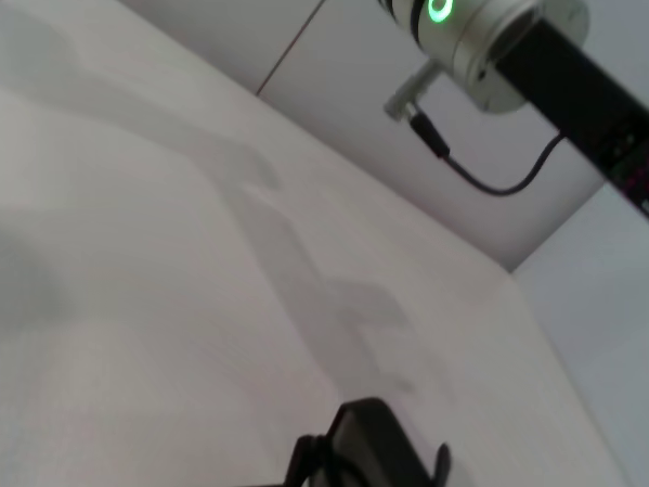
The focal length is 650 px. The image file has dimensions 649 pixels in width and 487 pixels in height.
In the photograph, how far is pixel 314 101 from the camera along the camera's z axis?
26.61 inches

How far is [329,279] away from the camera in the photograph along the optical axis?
18.75 inches

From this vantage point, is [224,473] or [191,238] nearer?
[224,473]

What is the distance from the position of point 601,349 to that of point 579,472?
15.2cm

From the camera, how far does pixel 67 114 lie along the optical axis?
413mm

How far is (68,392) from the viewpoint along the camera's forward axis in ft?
0.87

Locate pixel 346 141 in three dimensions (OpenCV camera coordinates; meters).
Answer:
(0.023, -0.108, 0.699)

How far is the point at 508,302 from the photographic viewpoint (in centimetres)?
70.0

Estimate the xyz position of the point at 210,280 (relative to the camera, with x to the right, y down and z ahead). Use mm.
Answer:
(-66, 21, 381)

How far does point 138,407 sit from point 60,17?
352 millimetres

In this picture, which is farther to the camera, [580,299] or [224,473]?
[580,299]

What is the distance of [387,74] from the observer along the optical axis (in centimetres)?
66.6

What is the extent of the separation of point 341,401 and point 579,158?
474mm

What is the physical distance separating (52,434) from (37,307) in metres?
0.06

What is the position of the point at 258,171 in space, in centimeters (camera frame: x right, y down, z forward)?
(-5.4, -5.8, 53.2)

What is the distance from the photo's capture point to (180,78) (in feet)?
1.87

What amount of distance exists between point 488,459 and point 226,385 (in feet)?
0.67

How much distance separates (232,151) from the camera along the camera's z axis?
53.0 cm

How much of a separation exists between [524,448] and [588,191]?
14.34 inches

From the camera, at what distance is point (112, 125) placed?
0.44 m

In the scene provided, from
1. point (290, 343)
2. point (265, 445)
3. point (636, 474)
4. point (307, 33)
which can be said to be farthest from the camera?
point (307, 33)

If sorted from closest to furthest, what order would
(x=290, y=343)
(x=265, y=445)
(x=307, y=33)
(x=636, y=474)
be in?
(x=265, y=445)
(x=290, y=343)
(x=636, y=474)
(x=307, y=33)

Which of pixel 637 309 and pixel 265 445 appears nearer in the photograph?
pixel 265 445
